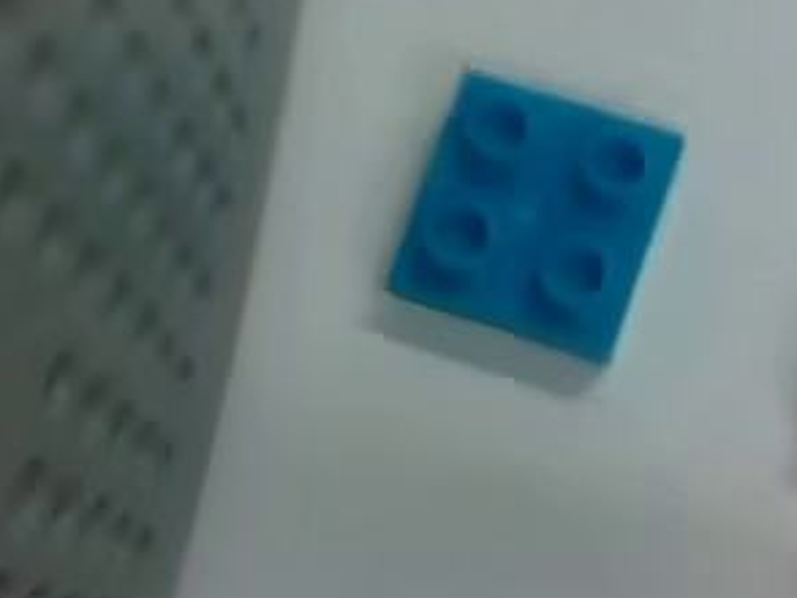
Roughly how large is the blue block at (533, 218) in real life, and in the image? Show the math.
Physical size ≈ 3.2 cm
Opposite edges: (496, 327), (574, 100)
Size in pixels = √((574 − 496)² + (327 − 100)²) = 240 px
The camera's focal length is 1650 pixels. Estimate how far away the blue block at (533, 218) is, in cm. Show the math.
Depth = focal length × physical size / size in pixels = 1650 × 3.2 / 240 = 22.0 cm
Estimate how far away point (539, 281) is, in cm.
21.5
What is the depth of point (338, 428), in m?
0.22
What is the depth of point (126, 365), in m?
0.16
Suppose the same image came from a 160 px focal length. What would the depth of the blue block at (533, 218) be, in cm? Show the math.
Depth = focal length × physical size / size in pixels = 160 × 3.2 / 240 = 2.1 cm
